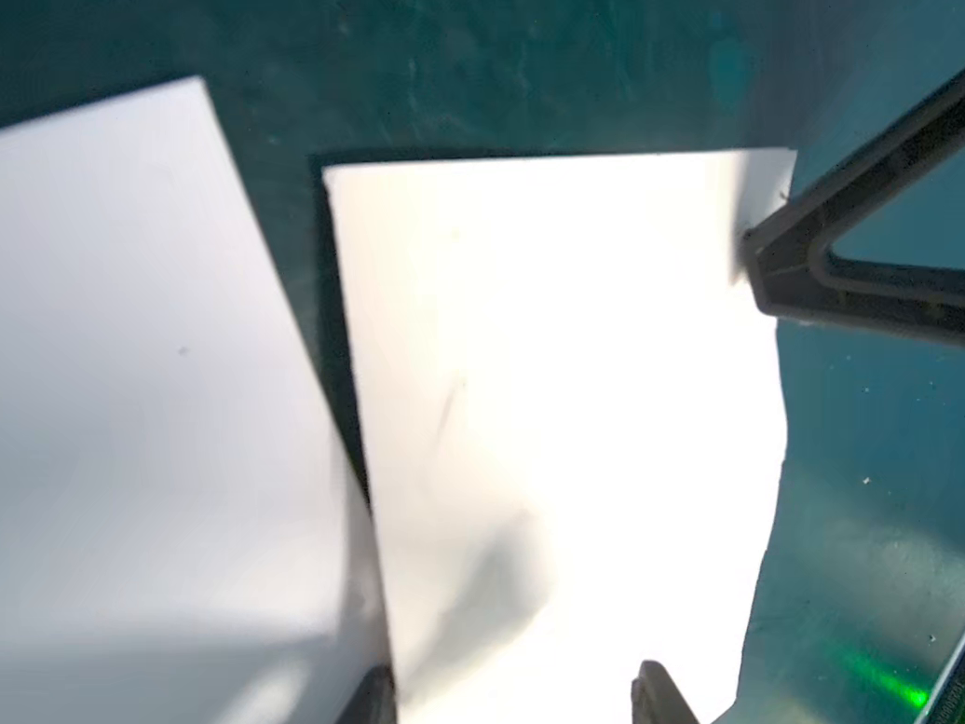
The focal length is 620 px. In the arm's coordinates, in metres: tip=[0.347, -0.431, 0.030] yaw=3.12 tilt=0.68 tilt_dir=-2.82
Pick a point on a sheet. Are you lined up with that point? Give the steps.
Sheet: pixel (552, 342)
Going straight down, the gripper lands at: (468, 621)
Error right in the picture ≈ 0.017 m
Error up in the picture ≈ 0.042 m
Picture right, in the arm's axes = (cos(yaw), sin(yaw)) = (cos(3.12), sin(3.12)) = (-1.000, 0.022)
Picture up, in the arm's axes = (-sin(yaw), cos(yaw)) = (-0.022, -1.000)
Move = error right × picture right + error up × picture up = 0.017 × (-1.000, 0.022) + 0.042 × (-0.022, -1.000) = (-0.018, -0.042) m
New position = tip + move = (0.347, -0.431) + (-0.018, -0.042) = (0.329, -0.473) m
Length of the move = √((-0.018)² + (-0.042)²) = 0.046 m
Lined up (within 0.02 m)? 0.046 ≥ 0.02, so no
